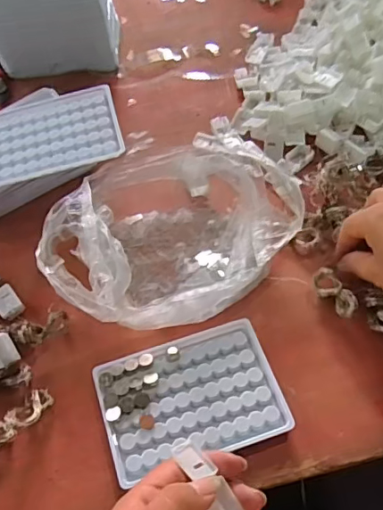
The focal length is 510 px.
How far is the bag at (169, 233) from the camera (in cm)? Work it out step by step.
Edge pixels: (38, 270), (301, 187)
Actual span ≈ 23.6 cm
Span in the image = √((301 - 38)² + (270 - 187)²) = 276 px
Depth = focal length × actual span / span in the image = 510 × 23.6 / 276 = 43.6 cm
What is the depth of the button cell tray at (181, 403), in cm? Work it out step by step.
Edge pixels: (105, 430), (272, 372)
Actual span ≈ 13.3 cm
Span in the image = √((272 - 105)² + (430 - 372)²) = 177 px
Depth = focal length × actual span / span in the image = 510 × 13.3 / 177 = 38.3 cm
